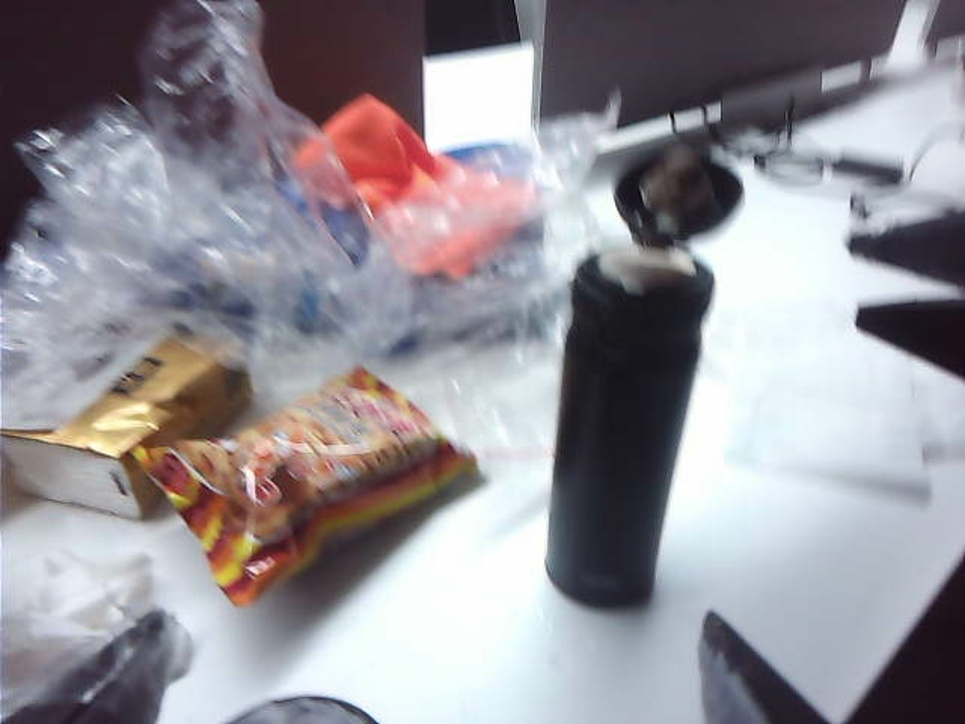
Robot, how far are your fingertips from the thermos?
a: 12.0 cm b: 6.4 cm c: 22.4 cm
c
